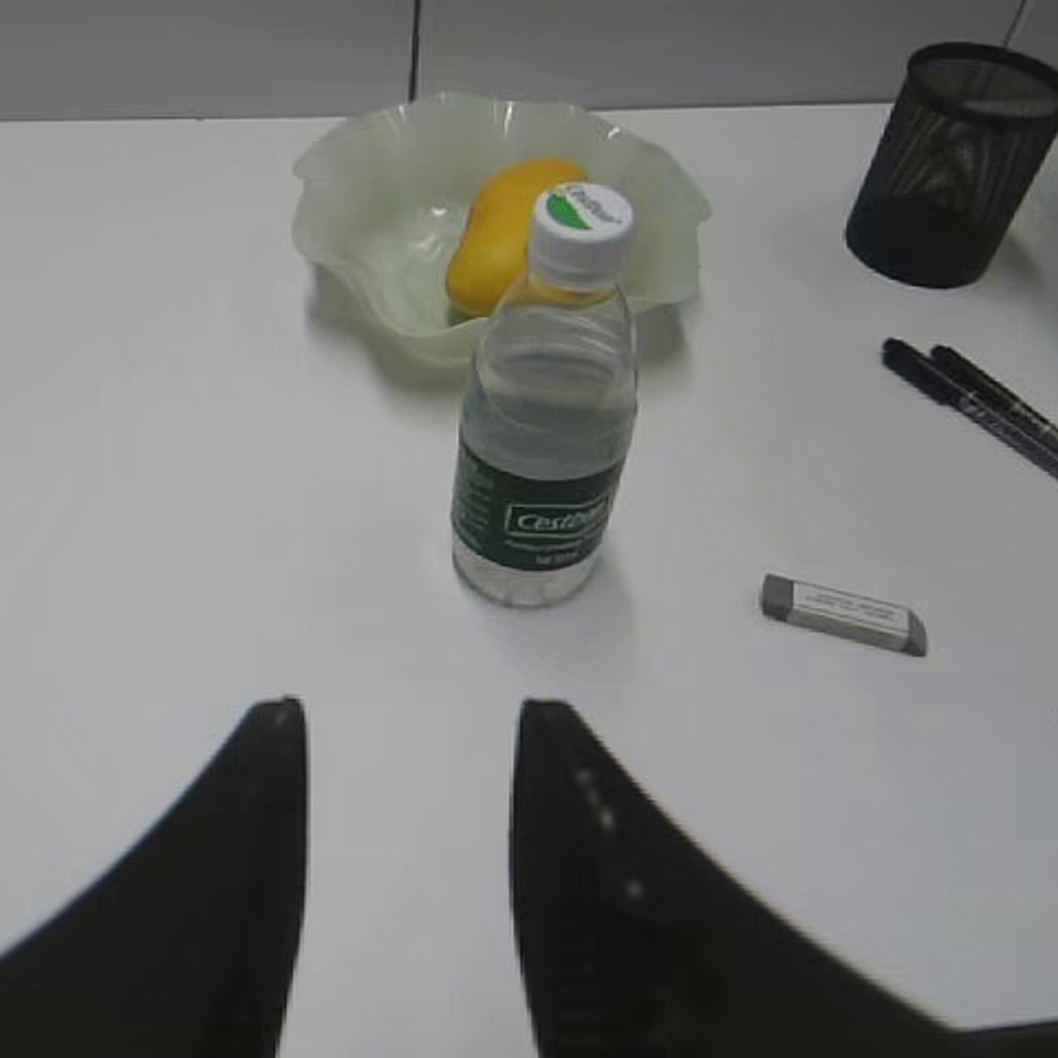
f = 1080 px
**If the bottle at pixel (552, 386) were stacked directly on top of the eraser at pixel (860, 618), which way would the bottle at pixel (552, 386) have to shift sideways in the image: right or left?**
right

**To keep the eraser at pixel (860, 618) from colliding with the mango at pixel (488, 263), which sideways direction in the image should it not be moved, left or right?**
left

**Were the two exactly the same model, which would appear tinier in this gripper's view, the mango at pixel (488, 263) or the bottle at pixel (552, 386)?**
the mango

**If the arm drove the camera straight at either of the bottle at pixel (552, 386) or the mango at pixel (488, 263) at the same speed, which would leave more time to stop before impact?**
the mango

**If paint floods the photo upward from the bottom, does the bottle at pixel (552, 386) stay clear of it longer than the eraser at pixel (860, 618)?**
yes

